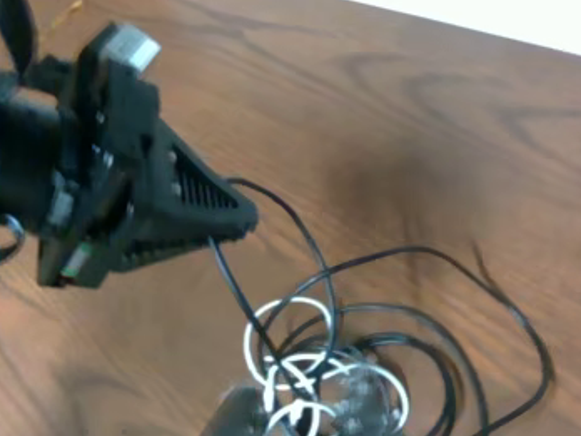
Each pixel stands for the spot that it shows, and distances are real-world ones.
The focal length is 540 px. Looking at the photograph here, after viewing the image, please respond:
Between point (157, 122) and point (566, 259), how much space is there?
14.50 inches

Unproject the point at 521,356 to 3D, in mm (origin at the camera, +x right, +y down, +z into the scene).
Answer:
(185, 111, 426)

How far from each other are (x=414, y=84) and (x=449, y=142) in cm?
9.3

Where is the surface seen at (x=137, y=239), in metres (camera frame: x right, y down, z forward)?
(-0.068, 0.010, 0.242)

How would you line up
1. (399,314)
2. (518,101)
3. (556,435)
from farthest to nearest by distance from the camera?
(518,101) > (399,314) > (556,435)

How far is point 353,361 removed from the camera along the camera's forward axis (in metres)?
0.460

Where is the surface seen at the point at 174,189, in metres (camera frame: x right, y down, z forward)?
(-0.052, -0.013, 0.245)

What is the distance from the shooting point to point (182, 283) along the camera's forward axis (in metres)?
0.557

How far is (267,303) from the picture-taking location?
0.517 m

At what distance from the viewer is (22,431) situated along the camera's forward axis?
51.9 centimetres

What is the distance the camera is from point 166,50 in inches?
30.51

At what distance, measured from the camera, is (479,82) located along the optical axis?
583 millimetres

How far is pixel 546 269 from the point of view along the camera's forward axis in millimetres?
457

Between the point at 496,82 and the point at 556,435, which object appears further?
the point at 496,82

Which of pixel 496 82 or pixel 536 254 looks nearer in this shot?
pixel 536 254

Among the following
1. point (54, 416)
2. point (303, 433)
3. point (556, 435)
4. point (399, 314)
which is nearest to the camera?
point (556, 435)

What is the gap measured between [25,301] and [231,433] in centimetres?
60.9

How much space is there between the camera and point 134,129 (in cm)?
22.4

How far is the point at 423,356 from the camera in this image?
44.8 cm

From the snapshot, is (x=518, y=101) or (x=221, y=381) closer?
(x=221, y=381)

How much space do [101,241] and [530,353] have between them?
0.346 meters

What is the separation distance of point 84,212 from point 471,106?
0.455m
